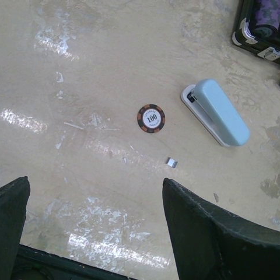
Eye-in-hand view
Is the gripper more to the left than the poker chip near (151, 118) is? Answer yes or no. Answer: Yes.
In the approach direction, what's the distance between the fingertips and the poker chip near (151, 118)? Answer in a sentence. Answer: To be level with the poker chip near (151, 118), the gripper must still advance 0.172 m.
